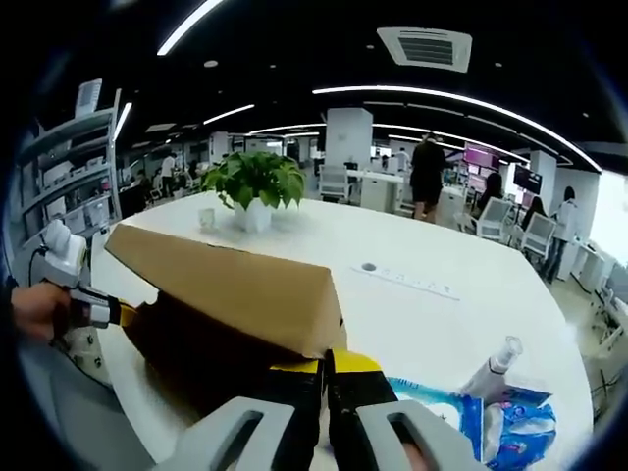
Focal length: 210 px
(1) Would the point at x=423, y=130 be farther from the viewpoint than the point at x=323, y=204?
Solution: Yes
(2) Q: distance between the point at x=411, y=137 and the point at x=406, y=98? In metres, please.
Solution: distance from the point at x=411, y=137 to the point at x=406, y=98 is roughly 1.61 meters
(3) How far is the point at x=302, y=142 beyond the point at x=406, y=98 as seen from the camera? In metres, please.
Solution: The range offset of the point at x=302, y=142 beyond the point at x=406, y=98 is 1.80 meters.
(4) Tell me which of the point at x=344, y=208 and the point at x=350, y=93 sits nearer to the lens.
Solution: Comparing how far the point at x=344, y=208 and the point at x=350, y=93 are from the camera, the nearer is the point at x=344, y=208.
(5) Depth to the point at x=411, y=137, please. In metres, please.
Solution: The camera is separated from the point at x=411, y=137 by 5.18 meters.
